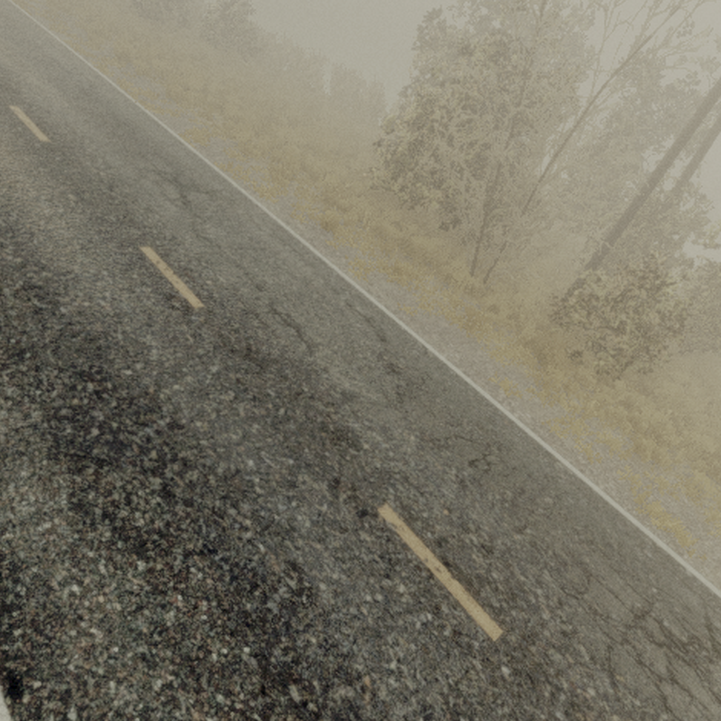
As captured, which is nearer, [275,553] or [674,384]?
[275,553]

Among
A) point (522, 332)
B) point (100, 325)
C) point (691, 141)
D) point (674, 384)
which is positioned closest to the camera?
point (100, 325)

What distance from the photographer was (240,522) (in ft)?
15.9

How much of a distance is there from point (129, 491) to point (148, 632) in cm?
138

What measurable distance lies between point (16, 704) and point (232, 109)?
17.3m

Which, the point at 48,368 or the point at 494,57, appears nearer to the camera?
the point at 48,368

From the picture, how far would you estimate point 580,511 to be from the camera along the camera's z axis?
683cm

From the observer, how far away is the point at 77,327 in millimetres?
6273

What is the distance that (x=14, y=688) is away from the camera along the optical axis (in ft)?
11.0

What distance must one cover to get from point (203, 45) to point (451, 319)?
68.9 ft

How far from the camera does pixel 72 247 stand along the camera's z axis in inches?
298

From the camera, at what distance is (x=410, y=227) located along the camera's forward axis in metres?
13.7

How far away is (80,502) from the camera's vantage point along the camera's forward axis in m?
4.52

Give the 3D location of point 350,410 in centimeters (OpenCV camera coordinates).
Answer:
(-13, 70, 677)

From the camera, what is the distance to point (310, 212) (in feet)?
42.5

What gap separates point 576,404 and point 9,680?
9114mm

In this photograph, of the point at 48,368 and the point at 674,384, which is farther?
the point at 674,384

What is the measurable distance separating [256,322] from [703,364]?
12168 mm

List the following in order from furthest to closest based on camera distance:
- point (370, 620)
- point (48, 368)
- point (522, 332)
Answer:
point (522, 332), point (48, 368), point (370, 620)

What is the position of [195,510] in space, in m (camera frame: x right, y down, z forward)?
(-1.62, 1.48, 4.81)

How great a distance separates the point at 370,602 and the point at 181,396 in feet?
10.5

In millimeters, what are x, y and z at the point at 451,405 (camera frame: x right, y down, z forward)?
(1465, 734, 7803)

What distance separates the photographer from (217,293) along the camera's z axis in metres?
7.91
